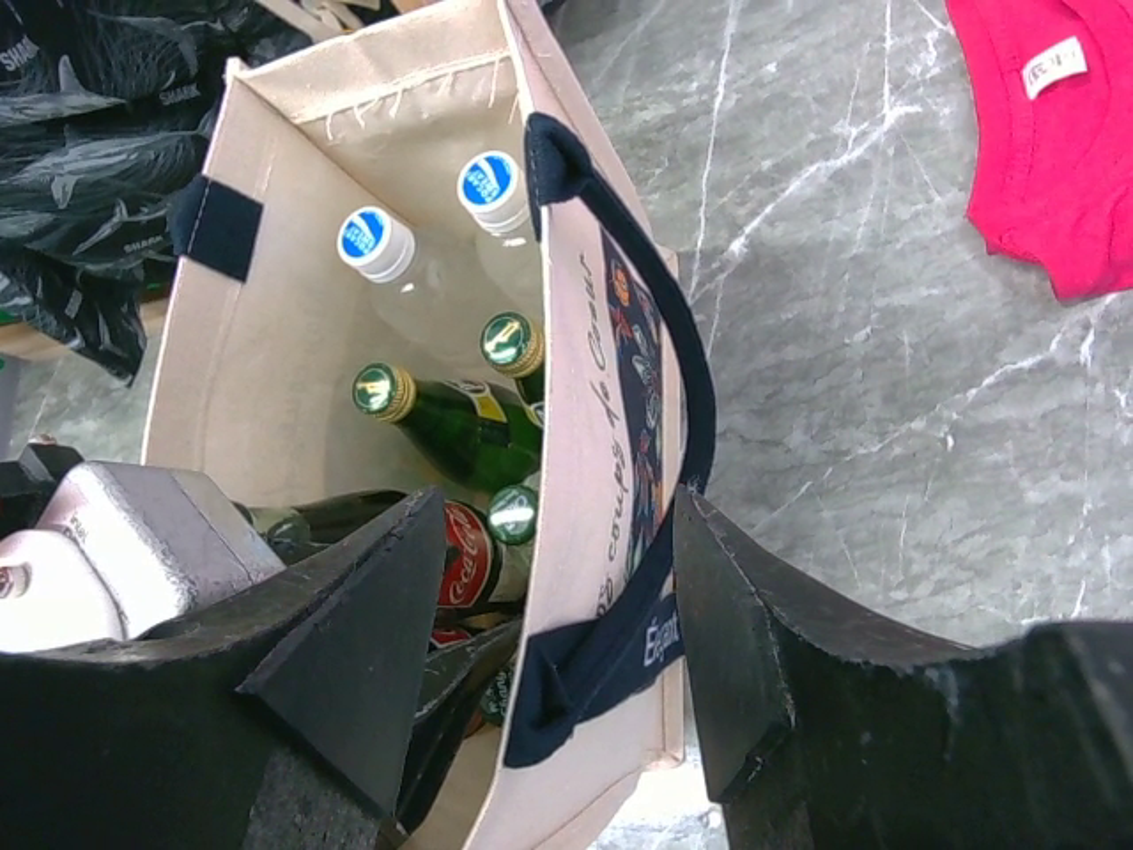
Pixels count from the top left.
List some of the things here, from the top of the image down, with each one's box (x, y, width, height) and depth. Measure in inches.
1. beige fabric bag: [143, 0, 540, 850]; 12.8 in
2. red shirt: [947, 0, 186, 299]; 16.2 in
3. clear plastic bottle: [457, 151, 86, 170]; 12.2 in
4. clear plastic bottle: [338, 207, 163, 158]; 14.3 in
5. green glass bottle: [480, 312, 65, 109]; 12.3 in
6. green glass bottle: [352, 363, 190, 131]; 15.4 in

